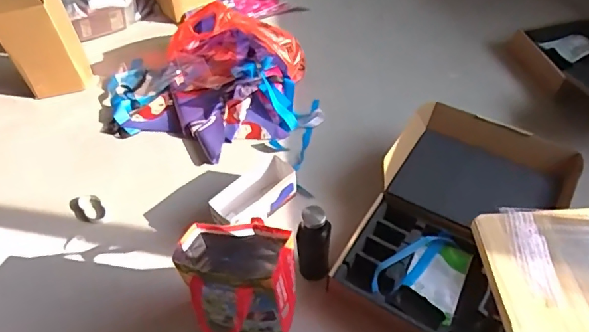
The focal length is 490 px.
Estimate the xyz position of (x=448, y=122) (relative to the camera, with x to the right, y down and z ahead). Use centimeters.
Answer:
(39.2, -11.1, 124.0)

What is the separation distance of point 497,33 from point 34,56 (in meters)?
1.483

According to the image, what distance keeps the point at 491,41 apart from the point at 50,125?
4.783ft

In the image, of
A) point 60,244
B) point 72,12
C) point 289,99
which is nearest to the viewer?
point 60,244

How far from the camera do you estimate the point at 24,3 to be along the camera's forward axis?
1.296m

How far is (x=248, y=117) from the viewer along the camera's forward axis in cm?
139.1

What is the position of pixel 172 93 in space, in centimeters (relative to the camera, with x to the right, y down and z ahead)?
(-36.6, -21.8, 146.0)

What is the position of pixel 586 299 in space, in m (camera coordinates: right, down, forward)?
(0.310, 0.142, 0.517)

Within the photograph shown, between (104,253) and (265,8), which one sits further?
(265,8)

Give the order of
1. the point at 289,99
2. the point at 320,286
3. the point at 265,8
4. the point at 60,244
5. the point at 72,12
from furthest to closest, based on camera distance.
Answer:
the point at 265,8 > the point at 72,12 > the point at 289,99 > the point at 60,244 > the point at 320,286

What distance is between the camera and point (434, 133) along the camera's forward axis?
1.257m

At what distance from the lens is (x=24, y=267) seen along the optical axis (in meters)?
1.162

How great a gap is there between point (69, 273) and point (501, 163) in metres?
1.075

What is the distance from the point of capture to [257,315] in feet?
2.959

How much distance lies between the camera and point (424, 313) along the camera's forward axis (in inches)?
39.43

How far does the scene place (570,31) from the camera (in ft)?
5.197

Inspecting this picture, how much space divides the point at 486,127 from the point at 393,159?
263mm

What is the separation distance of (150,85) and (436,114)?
86.0cm

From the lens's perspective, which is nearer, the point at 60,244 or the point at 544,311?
the point at 544,311

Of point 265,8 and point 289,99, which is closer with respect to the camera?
point 289,99

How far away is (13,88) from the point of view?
1.573 meters

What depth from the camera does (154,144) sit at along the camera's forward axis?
1429 mm

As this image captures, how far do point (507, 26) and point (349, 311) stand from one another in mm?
1179
